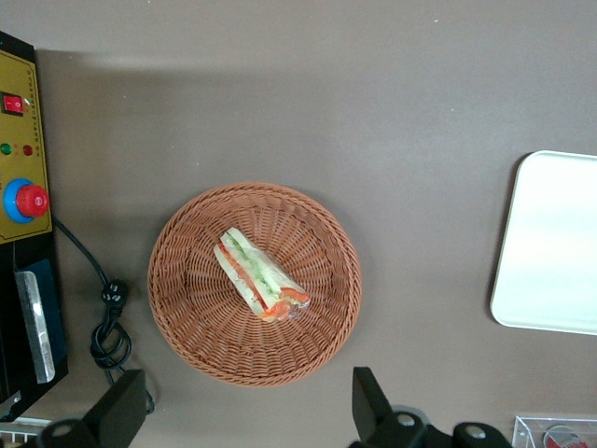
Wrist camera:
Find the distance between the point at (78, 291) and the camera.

roughly 552 millimeters

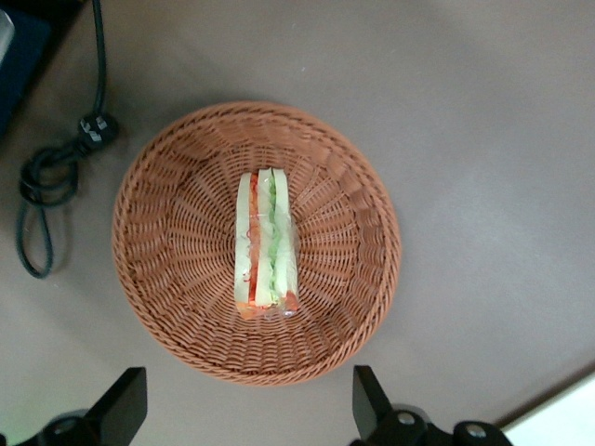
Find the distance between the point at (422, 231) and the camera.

roughly 388 millimeters

